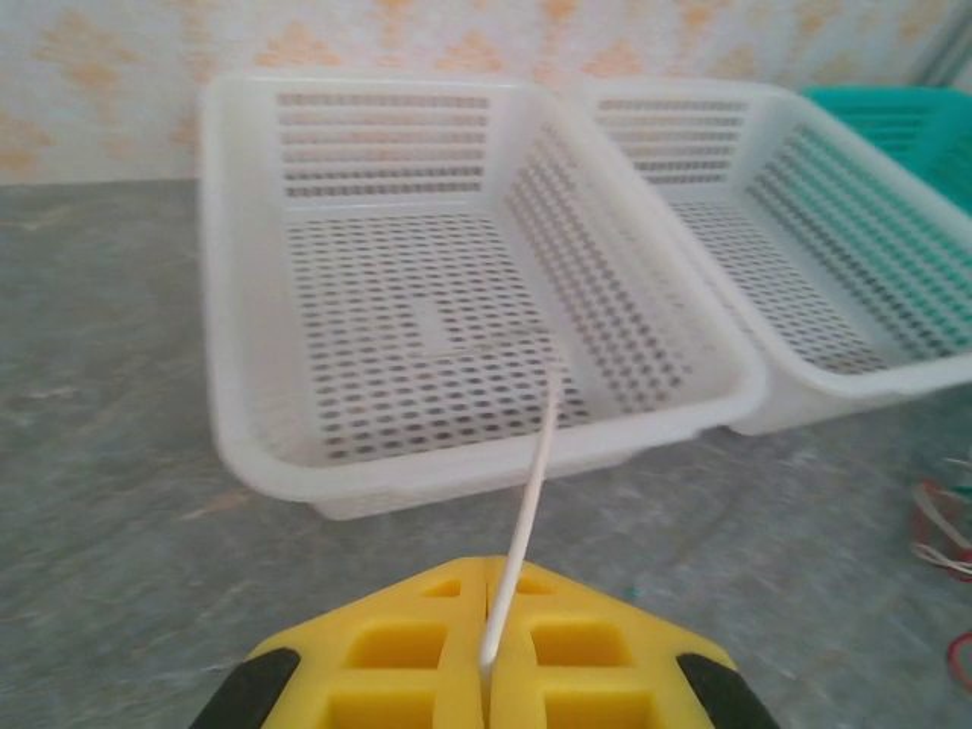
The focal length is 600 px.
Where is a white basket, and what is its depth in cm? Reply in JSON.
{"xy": [413, 236], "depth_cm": 48.5}
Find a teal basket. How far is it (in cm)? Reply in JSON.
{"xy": [916, 125], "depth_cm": 67.2}
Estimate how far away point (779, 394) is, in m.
0.337
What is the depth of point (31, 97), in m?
0.418
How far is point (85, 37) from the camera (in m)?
0.403
